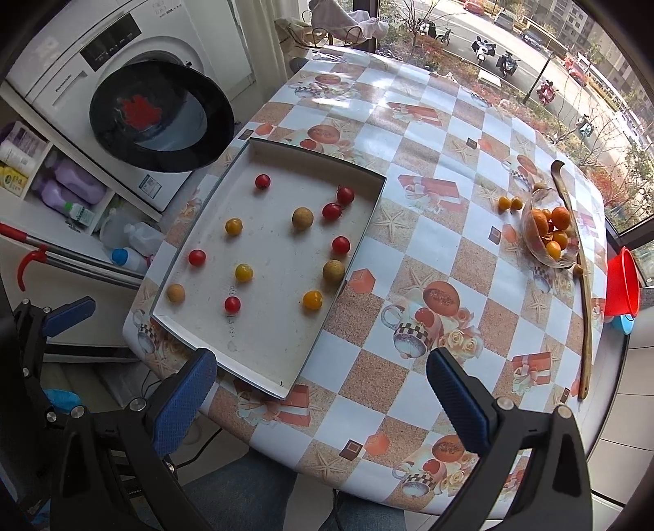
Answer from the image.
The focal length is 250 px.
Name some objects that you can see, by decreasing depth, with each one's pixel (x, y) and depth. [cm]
1. red cherry tomato: [263, 181], 31.9 cm
2. red cherry tomato: [345, 195], 30.6 cm
3. white rectangular tray: [245, 285], 30.6 cm
4. red cherry tomato: [197, 257], 30.2 cm
5. red cherry tomato: [331, 211], 30.2 cm
6. brown round fruit: [504, 204], 29.6 cm
7. brown round fruit: [302, 217], 29.5 cm
8. red cherry tomato: [341, 245], 29.3 cm
9. red cherry tomato: [424, 315], 28.8 cm
10. red cherry tomato: [232, 304], 28.6 cm
11. brown round fruit: [333, 271], 28.2 cm

